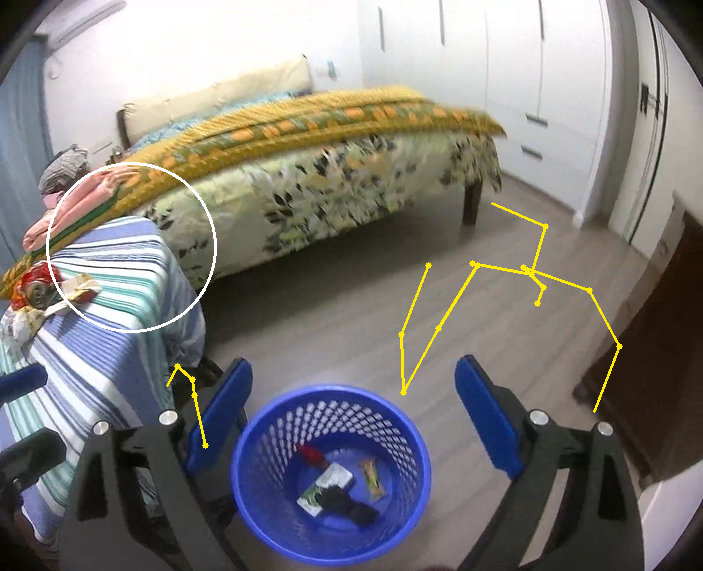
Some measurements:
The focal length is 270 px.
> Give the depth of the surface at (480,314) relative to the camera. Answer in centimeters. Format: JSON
{"value_cm": 76.1}
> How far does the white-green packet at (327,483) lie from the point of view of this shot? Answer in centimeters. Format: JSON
{"value_cm": 41.7}
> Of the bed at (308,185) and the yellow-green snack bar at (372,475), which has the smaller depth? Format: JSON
{"value": "yellow-green snack bar"}
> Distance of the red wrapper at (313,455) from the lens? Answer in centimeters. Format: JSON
{"value_cm": 45.2}
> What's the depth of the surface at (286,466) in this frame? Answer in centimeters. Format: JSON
{"value_cm": 41.5}
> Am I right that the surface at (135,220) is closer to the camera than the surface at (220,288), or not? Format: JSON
{"value": true}
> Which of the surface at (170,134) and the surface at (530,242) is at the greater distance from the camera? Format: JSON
{"value": "surface at (170,134)"}
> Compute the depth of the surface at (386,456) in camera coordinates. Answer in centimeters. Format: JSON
{"value_cm": 44.6}
